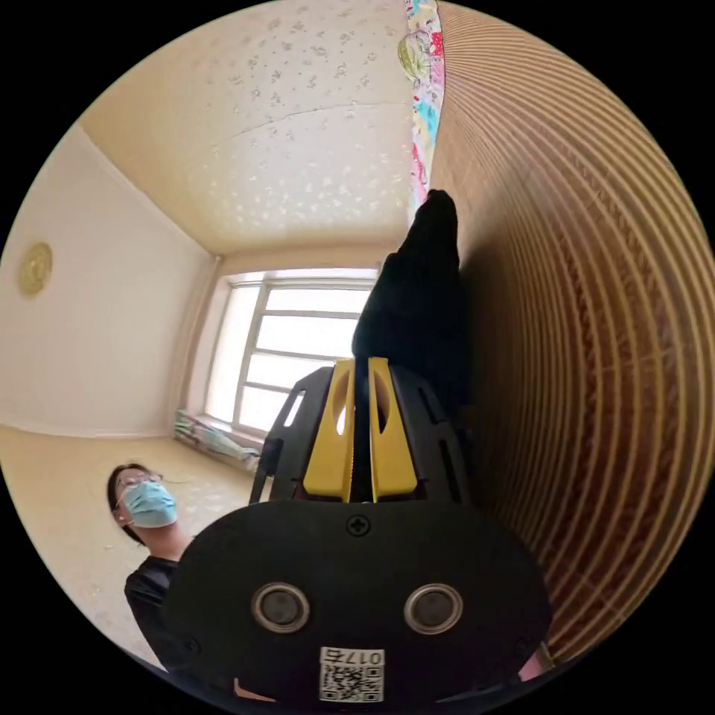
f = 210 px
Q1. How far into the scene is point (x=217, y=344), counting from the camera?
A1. about 214cm

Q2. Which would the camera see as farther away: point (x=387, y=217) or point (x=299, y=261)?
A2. point (x=299, y=261)

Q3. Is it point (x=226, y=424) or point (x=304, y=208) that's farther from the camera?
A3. point (x=226, y=424)

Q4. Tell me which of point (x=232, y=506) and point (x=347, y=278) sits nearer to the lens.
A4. point (x=232, y=506)

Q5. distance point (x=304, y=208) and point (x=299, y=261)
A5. about 57cm

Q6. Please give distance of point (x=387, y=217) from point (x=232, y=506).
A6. about 242cm

